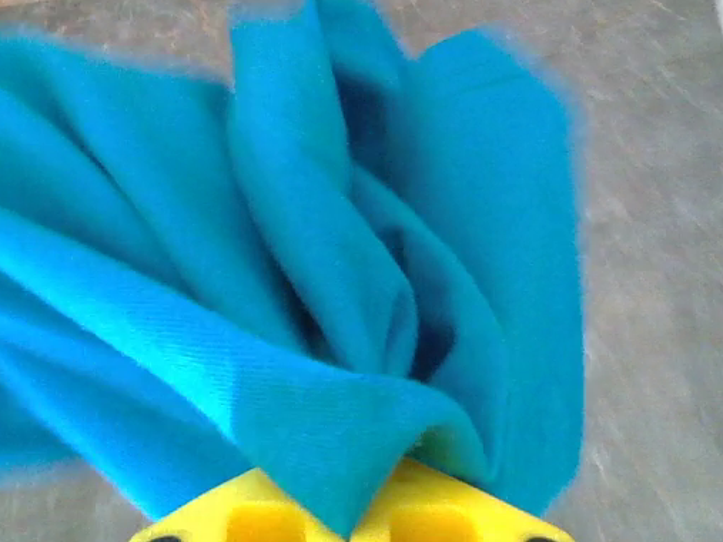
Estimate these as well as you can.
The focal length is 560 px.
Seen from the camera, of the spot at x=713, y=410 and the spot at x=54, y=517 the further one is the spot at x=54, y=517.
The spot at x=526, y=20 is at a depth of 398 millimeters.
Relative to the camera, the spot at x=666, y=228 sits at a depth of 350 millimeters.
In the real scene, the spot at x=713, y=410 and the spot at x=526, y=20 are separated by 284 millimeters, point to point.
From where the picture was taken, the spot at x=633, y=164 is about 362 millimeters away.
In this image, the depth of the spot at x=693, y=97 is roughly 359 millimeters.
